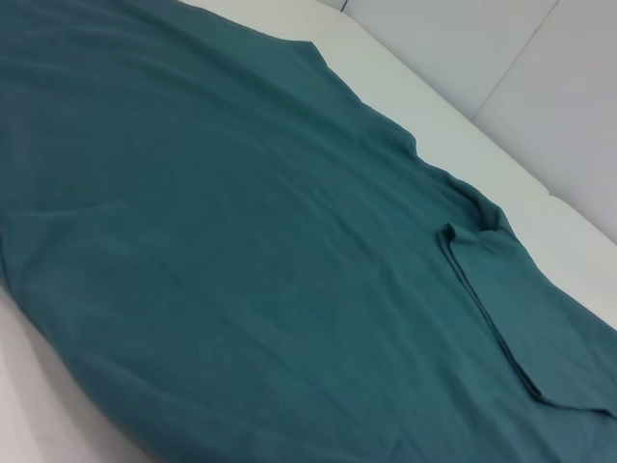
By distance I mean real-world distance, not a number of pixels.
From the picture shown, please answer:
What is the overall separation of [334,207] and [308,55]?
0.387 m

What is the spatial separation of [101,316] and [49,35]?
0.971ft

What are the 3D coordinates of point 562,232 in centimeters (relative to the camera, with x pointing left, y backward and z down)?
(-33.8, -77.0, -0.3)

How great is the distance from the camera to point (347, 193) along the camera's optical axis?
1.671ft

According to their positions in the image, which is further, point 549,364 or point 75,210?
point 549,364

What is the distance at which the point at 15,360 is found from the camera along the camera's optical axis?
0.229m

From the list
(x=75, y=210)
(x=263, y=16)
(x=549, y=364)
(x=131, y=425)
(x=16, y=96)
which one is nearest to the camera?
(x=131, y=425)

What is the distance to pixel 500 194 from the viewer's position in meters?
0.761

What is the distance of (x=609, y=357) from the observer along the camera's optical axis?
1.626 ft

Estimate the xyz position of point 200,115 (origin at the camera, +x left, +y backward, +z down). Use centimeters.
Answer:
(8.4, -48.5, -9.9)

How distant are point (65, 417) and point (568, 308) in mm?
438

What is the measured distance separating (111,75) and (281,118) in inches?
6.69

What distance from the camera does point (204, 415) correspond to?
0.813 ft

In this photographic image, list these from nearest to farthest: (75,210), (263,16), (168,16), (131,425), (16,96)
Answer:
(131,425) < (75,210) < (16,96) < (168,16) < (263,16)

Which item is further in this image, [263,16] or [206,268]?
[263,16]

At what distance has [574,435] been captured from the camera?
38.8 cm

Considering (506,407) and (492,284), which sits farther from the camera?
(492,284)

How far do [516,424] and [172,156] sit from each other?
283 millimetres

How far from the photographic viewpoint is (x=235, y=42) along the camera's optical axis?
0.674 m

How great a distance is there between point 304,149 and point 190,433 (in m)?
0.343

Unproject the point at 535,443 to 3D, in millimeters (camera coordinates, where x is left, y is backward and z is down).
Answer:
(-141, -358, 125)

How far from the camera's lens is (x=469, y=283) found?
48.1 cm

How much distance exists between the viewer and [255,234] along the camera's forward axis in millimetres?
381
